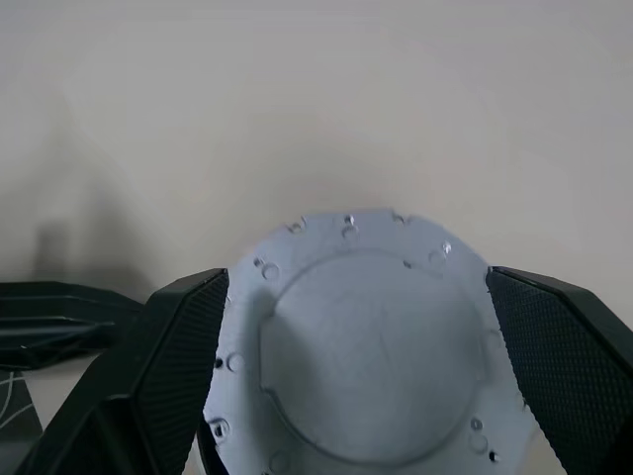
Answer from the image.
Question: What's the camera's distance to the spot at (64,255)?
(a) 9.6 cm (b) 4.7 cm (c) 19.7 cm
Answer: (c)

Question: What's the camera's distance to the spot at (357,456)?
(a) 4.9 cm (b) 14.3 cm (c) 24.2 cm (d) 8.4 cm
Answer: (d)

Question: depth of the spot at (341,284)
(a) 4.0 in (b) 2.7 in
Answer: (a)

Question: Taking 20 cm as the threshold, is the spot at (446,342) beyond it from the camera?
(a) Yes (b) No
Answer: (b)

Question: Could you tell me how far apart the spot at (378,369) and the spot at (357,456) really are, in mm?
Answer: 19 mm.

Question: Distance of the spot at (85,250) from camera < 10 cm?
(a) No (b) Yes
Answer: (a)

